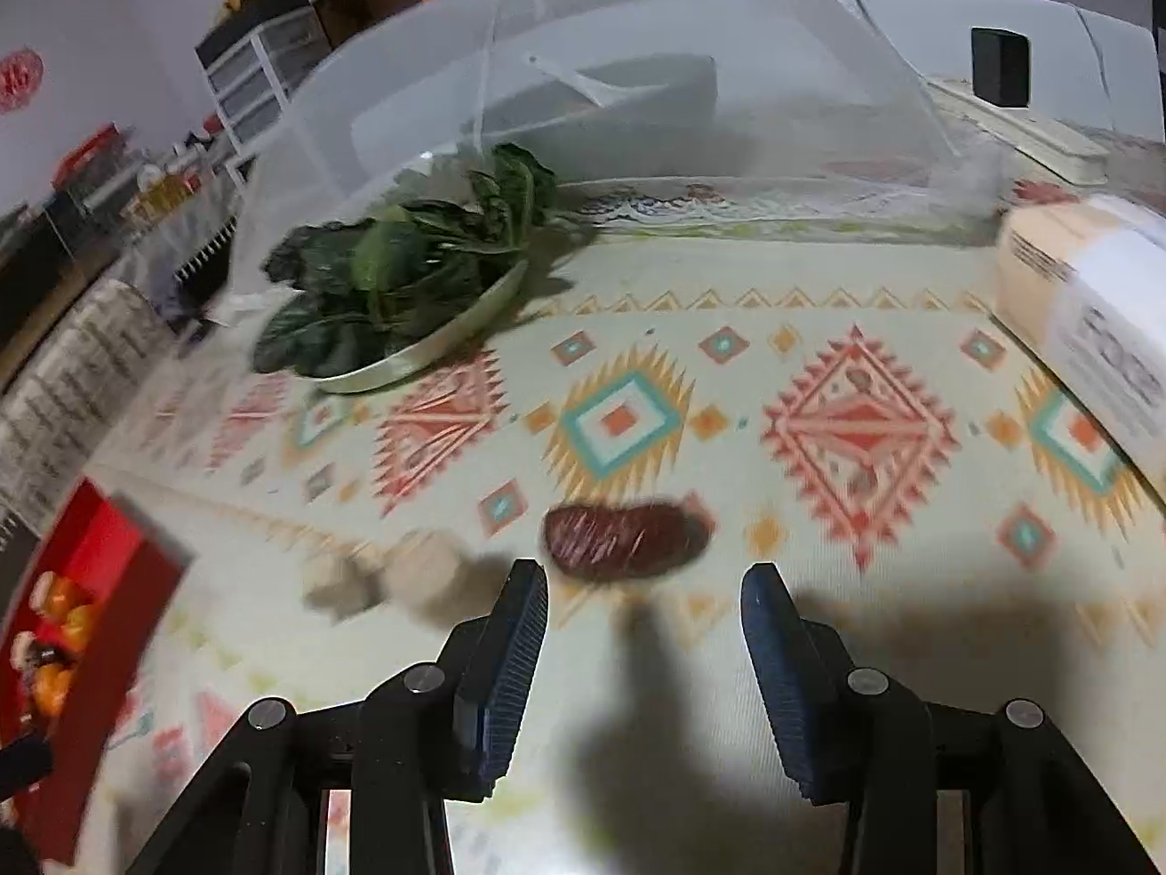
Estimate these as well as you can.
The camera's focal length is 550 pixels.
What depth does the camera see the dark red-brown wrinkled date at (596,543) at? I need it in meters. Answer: 0.153 meters.
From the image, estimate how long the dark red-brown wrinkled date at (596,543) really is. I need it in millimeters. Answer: close to 51 millimeters
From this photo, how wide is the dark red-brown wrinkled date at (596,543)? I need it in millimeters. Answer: roughly 21 millimeters
